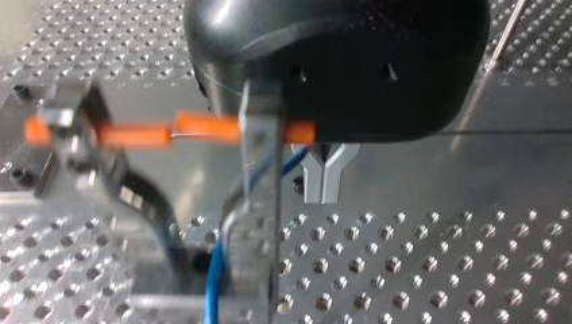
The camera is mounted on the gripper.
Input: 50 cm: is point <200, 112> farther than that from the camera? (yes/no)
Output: no
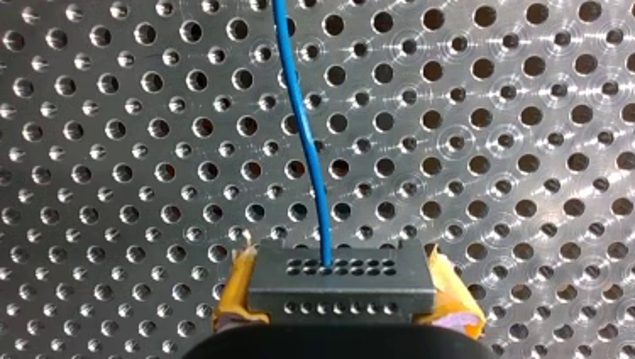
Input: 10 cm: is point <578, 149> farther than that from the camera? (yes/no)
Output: yes
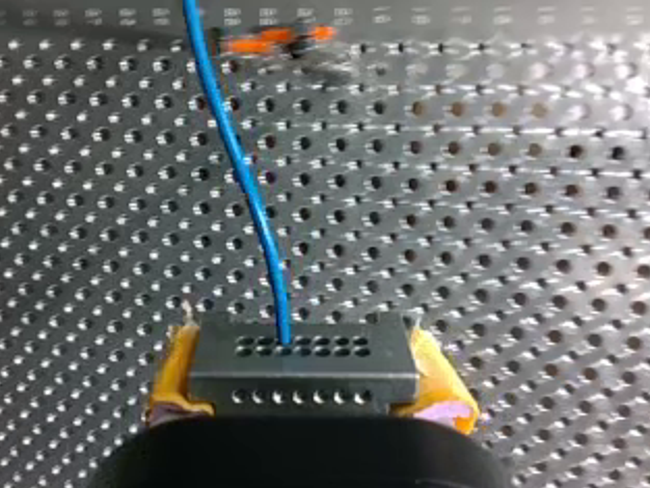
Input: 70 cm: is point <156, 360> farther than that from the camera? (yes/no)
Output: no
